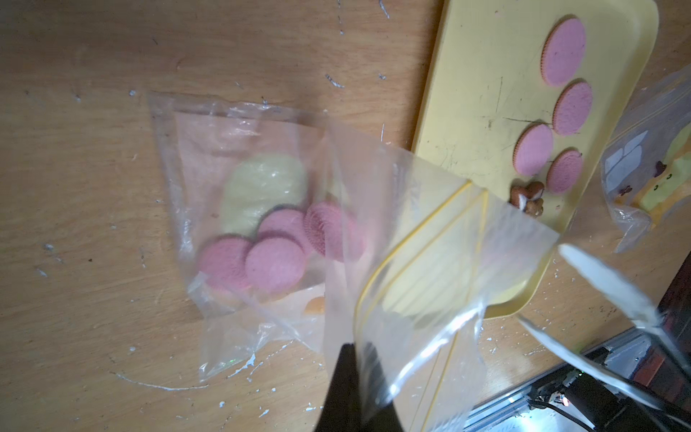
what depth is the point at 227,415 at ~23.2 centimeters
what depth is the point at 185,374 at ~19.9 centimeters
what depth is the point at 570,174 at ~26.2 centimeters
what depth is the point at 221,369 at ~20.9 centimeters
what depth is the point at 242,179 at ~15.8 centimeters
